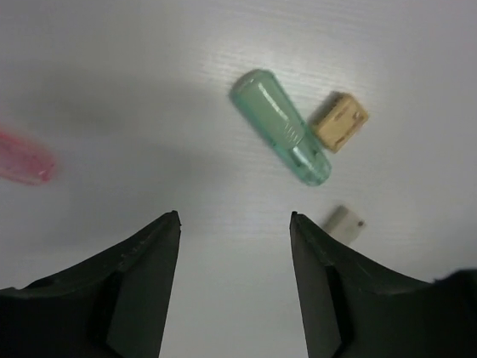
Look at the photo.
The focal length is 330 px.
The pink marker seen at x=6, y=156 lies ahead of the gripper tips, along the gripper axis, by 0.041 meters.
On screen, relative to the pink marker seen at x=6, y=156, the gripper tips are lower.
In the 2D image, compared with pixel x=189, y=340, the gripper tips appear higher.
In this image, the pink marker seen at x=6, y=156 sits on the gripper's left.
